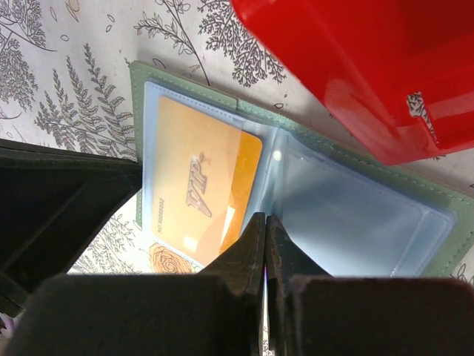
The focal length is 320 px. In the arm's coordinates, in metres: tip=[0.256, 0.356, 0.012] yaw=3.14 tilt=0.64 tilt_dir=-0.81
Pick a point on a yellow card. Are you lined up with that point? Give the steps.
Yellow card: at (198, 189)
Spot straight below the gripper: (267, 220)
Offset right in the image ≈ -0.039 m
Offset up in the image ≈ 0.008 m
Image right, in the arm's axes = (cos(yaw), sin(yaw)) = (cos(3.14), sin(3.14)) = (-1.000, 0.002)
Image up, in the arm's axes = (-sin(yaw), cos(yaw)) = (-0.002, -1.000)
Move = offset right × image right + offset up × image up = -0.039 × (-1.000, 0.002) + 0.008 × (-0.002, -1.000) = (0.039, -0.008) m
Goal = tip + move = (0.256, 0.356) + (0.039, -0.008) = (0.295, 0.348) m
Length of the move = √(0.039² + (-0.008)²) = 0.040 m
Lined up (within 0.02 m)? 0.040 ≥ 0.02, so no
